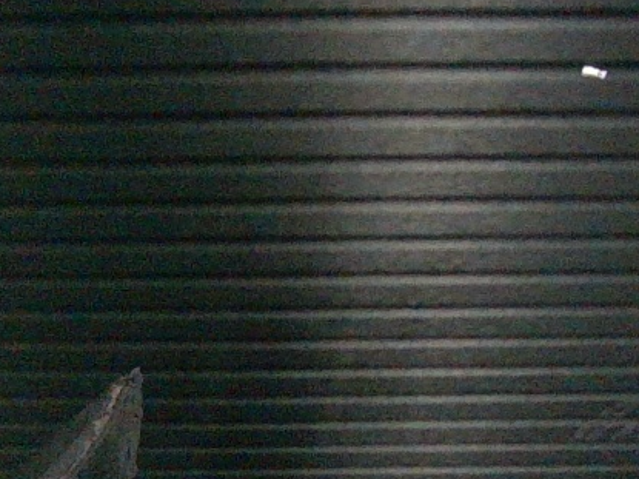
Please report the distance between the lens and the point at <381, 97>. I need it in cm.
approximately 27.9 centimetres
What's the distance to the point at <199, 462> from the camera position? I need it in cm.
approximately 39.7 centimetres
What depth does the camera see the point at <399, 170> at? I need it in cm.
approximately 29.6 centimetres
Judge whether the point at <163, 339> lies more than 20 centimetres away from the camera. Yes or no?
yes
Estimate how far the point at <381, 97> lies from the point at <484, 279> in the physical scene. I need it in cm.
approximately 11.5 centimetres
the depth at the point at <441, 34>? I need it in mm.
approximately 266 millimetres
